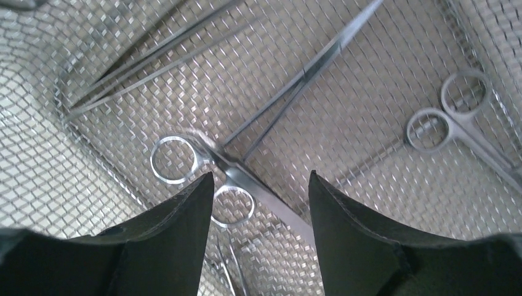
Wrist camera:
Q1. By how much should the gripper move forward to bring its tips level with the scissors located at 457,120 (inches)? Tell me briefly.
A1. 1.1 inches more.

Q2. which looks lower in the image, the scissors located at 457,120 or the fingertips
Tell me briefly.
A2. The fingertips are lower in the image.

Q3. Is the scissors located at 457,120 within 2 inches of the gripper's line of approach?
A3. No

